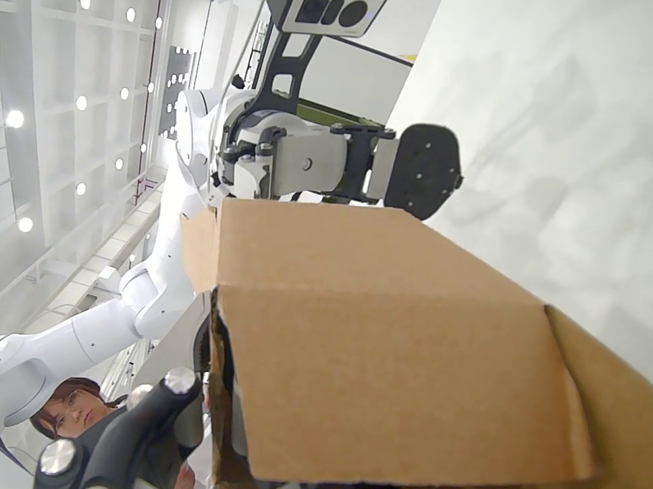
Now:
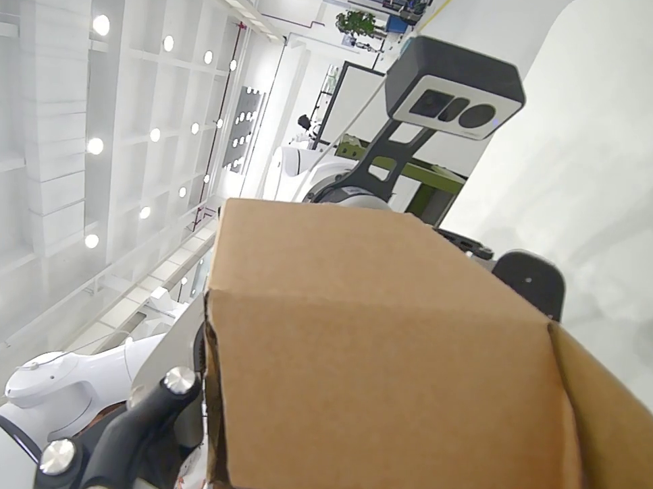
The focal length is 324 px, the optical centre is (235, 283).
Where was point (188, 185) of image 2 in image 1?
[124, 156]
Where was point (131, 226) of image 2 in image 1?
[67, 204]
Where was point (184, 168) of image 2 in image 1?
[118, 138]
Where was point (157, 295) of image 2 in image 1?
[106, 275]
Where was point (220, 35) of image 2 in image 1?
out of view
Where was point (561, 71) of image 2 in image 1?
[464, 10]
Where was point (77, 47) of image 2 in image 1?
out of view
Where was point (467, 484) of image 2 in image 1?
moved
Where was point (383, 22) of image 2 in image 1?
out of view
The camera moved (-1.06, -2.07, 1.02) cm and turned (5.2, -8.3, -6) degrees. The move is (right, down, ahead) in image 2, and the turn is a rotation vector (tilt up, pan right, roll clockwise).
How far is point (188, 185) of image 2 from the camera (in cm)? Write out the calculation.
Match in image 1: (124, 156)
Lens distortion: small
With the camera's turn undone = (124, 156) rotated by (-5.2, 8.3, 6) degrees = (188, 185)
Disparity in x = 188 - 188 = 0 px, too small to triangulate
Estimated depth ≈ 658.6 cm
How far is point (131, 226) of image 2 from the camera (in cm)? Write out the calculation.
Match in image 1: (67, 204)
Lens distortion: small
With the camera's turn undone = (67, 204) rotated by (-5.2, 8.3, 6) degrees = (132, 225)
Disparity in x = 132 - 131 = 1 px, too small to triangulate
Estimated depth ≈ 564.9 cm
